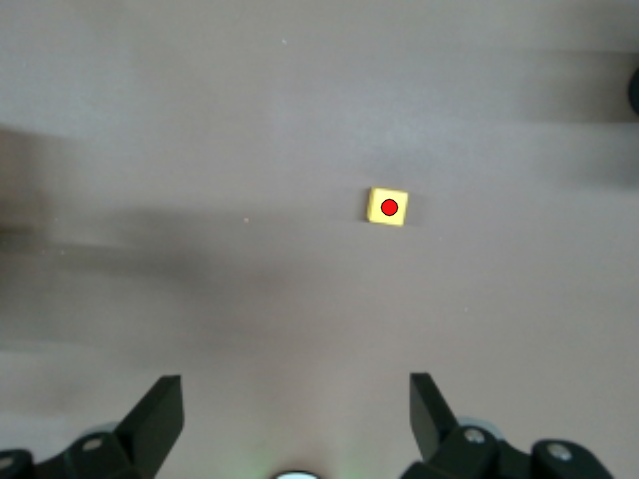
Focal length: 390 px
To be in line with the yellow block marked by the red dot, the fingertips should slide 113 mm right.
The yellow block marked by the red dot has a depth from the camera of 567 mm.
